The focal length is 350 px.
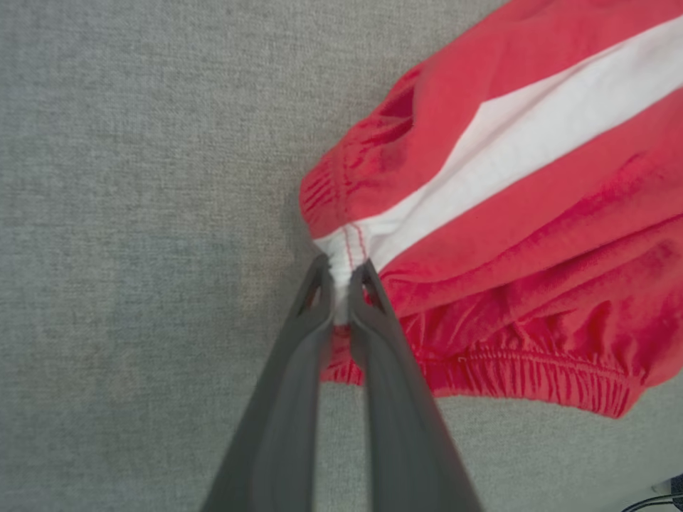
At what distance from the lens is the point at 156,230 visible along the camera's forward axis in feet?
0.37

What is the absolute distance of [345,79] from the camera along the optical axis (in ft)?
0.42

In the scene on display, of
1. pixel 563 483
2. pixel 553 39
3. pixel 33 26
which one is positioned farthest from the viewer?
pixel 563 483

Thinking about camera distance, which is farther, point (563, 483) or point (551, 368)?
point (563, 483)

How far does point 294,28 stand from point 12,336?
14.0 centimetres

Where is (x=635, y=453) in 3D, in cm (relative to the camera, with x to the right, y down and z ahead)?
(17.7, 11.9, 21.0)

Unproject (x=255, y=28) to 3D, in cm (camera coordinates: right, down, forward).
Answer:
(-3.0, -8.1, 11.8)

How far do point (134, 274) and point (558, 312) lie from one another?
0.525 feet

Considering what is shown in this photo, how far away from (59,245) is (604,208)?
190 mm

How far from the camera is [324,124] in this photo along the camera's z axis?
4.99 inches

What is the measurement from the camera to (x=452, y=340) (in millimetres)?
138

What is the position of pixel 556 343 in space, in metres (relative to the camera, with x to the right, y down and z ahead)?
(0.086, 0.035, 0.142)

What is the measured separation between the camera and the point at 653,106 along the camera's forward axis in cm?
13.0

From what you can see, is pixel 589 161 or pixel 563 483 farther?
pixel 563 483

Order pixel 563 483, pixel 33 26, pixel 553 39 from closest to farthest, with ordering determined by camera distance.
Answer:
1. pixel 33 26
2. pixel 553 39
3. pixel 563 483

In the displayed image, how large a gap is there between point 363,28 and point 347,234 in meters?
0.09

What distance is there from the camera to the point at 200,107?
0.11 m

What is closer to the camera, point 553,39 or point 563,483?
point 553,39

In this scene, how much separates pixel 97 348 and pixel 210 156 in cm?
7.4

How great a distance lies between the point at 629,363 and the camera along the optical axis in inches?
5.69

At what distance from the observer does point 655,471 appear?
0.23 metres

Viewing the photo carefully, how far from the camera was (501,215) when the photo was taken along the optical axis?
0.389 feet

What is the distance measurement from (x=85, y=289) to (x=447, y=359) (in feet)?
0.43
